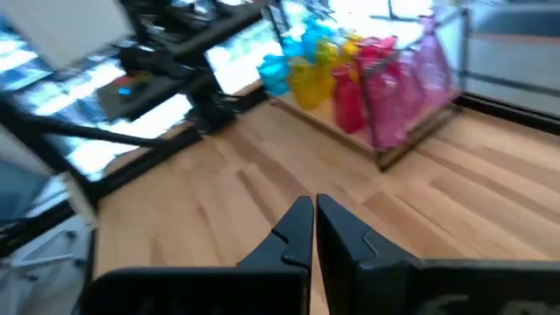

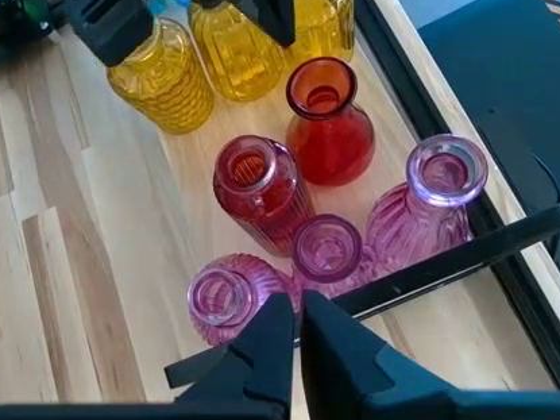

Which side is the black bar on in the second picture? Right.
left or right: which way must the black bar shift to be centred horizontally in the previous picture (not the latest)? Right.
